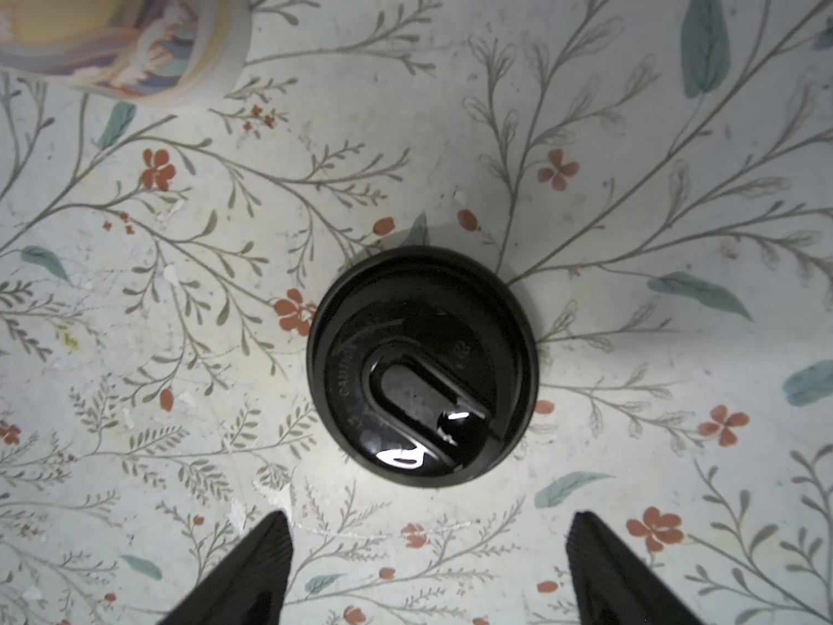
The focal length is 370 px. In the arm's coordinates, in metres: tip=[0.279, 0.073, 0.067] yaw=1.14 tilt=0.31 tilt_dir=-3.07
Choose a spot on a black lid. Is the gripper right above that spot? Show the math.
Black lid: at (424, 372)
Going straight down, the gripper lands at: (453, 458)
Error right in the picture ≈ -0.011 m
Error up in the picture ≈ 0.028 m
Picture right, in the arm's axes = (cos(yaw), sin(yaw)) = (cos(1.14), sin(1.14)) = (0.418, 0.909)
Picture up, in the arm's axes = (-sin(yaw), cos(yaw)) = (-0.909, 0.418)
Move = error right * picture right + error up * picture up = -0.011 * (0.418, 0.909) + 0.028 * (-0.909, 0.418) = (-0.030, 0.002) m
New position = tip + move = (0.279, 0.073) + (-0.030, 0.002) = (0.249, 0.075) m
Distance to move = sqrt((-0.030)^2 + 0.002^2) = 0.030 m
Lined up (within 0.02 m)? 0.030 >= 0.02, so no
